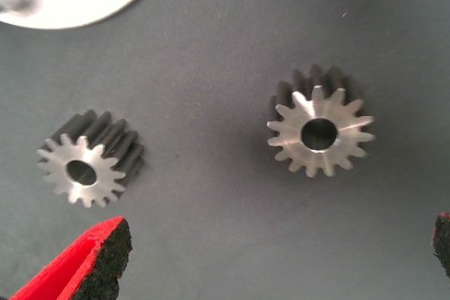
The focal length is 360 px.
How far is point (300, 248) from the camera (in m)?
0.210
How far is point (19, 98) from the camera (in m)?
0.173
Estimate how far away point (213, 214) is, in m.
0.202
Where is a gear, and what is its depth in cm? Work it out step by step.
Location: (90, 160)
Endpoints: (65, 192), (115, 123)
Size in the image = √((115 - 65)² + (192 - 123)²) = 85 px
Physical size ≈ 4.1 cm
Distance from the camera = focal length × physical size / size in the image = 360 × 4.1 / 85 = 17.4 cm
